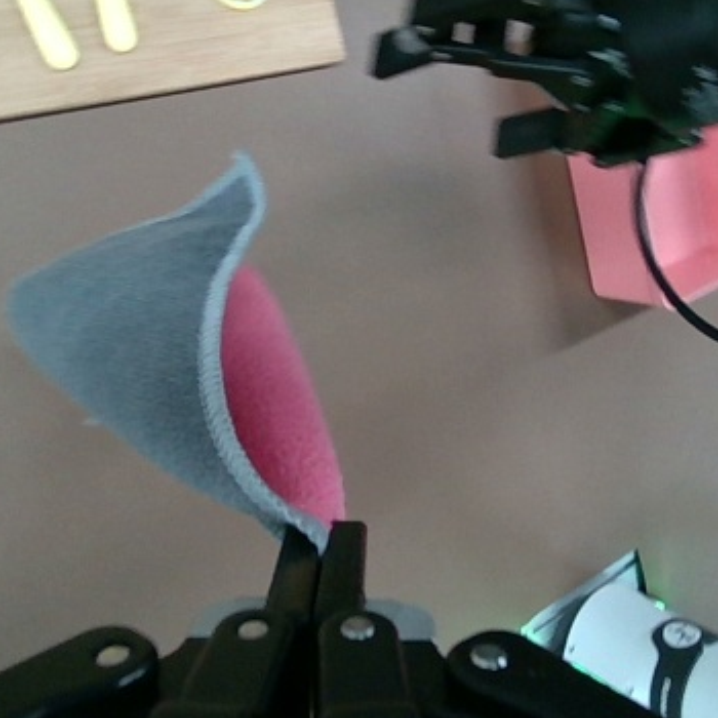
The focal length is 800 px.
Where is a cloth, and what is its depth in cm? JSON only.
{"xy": [183, 362], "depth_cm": 18.4}
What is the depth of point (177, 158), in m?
0.64
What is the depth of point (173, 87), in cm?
62.1
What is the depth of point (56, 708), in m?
0.10
